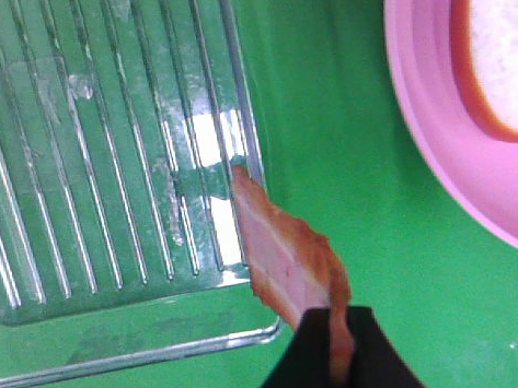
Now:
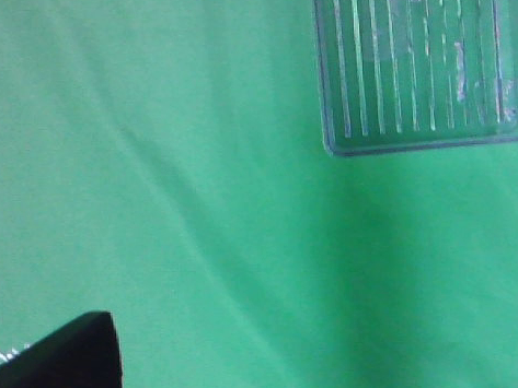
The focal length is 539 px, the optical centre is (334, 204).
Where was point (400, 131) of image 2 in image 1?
[95, 290]
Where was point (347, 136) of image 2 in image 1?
[15, 304]
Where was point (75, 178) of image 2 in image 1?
out of view
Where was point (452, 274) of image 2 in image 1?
out of view
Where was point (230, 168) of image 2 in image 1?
out of view
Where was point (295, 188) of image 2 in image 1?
out of view
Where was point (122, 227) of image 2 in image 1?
out of view
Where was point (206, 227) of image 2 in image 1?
out of view
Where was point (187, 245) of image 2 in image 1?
out of view
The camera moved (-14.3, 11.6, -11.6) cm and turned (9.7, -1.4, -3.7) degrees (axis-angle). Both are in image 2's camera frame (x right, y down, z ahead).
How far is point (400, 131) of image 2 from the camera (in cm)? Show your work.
In image 1: (95, 290)
Lens distortion: small
Corrected for the turn = (95, 290) rotated by (-9.7, 1.4, 3.7) degrees = (93, 370)
Shift in x = 93 - 400 = -307 px
Pixels from centre = 93 - 334 = -241 px
Depth = (focal length · move right - pixels from centre · move ahead) / shift = (539 · (-14.3) - (-241) · (-11.6)) / (-307) = (-7707.7 - 2795.6) / (-307) = -10503.3 / (-307) = 34.2 cm
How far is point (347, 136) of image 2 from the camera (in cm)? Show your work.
In image 1: (15, 304)
Lens distortion: small
Corrected for the turn = (15, 304) rotated by (-9.7, 1.4, 3.7) degrees = (10, 379)
Shift in x = 10 - 347 = -337 px
Pixels from centre = 10 - 334 = -324 px
Depth = (focal length · move right - pixels from centre · move ahead) / shift = (539 · (-14.3) - (-324) · (-11.6)) / (-337) = (-7707.7 - 3758.4) / (-337) = -11466.1 / (-337) = 34.0 cm
